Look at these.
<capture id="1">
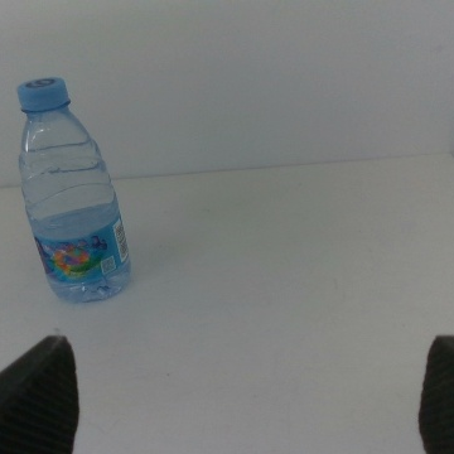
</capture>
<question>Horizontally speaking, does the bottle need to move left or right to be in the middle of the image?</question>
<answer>right</answer>
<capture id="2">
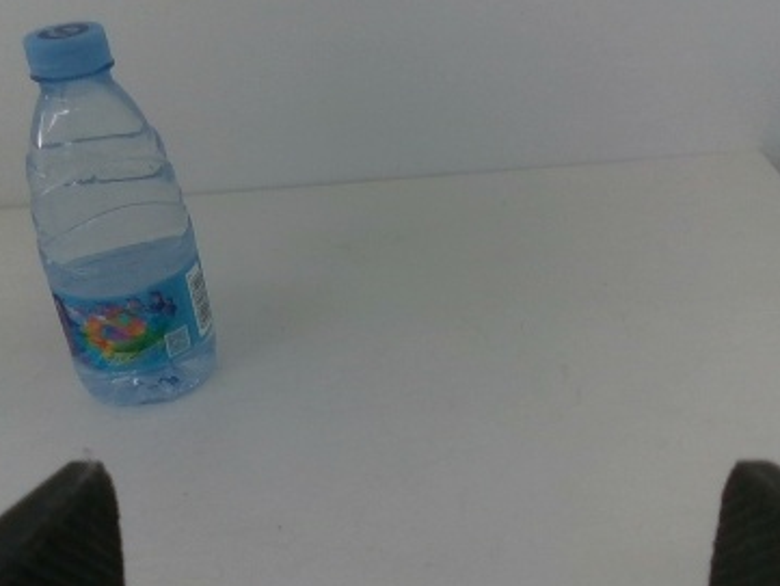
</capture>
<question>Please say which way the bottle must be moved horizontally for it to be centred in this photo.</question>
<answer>right</answer>
